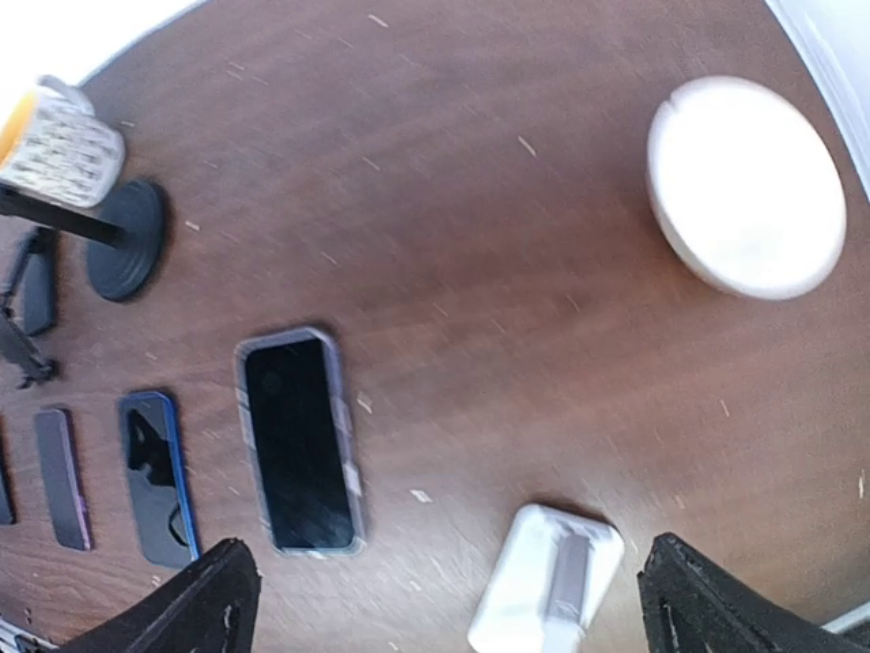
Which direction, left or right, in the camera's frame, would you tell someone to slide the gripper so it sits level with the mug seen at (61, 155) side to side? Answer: left
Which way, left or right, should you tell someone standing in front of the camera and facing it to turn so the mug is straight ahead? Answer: right
